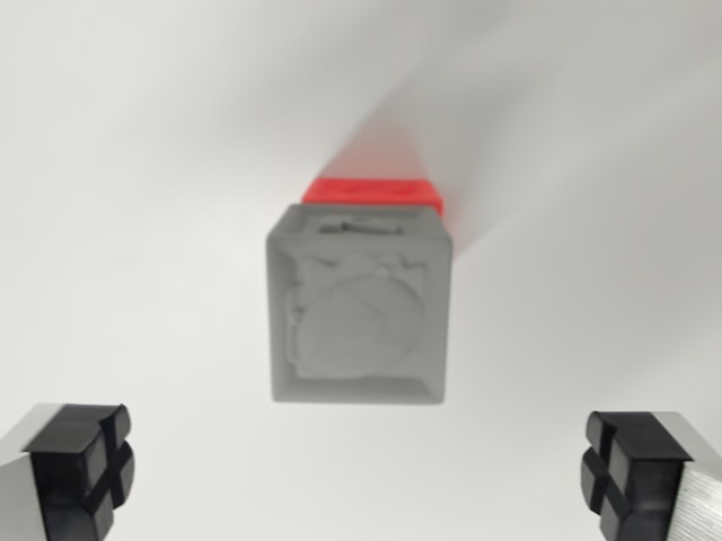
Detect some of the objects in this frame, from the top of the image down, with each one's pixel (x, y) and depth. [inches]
- red block: [322, 191], 9.4 in
- gray cube block: [359, 295], 6.7 in

